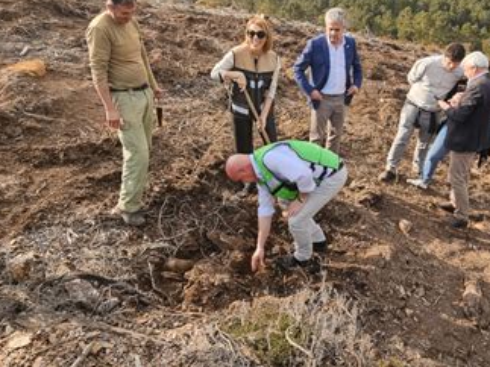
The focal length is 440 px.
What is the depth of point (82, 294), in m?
2.81
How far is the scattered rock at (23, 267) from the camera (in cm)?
288.5
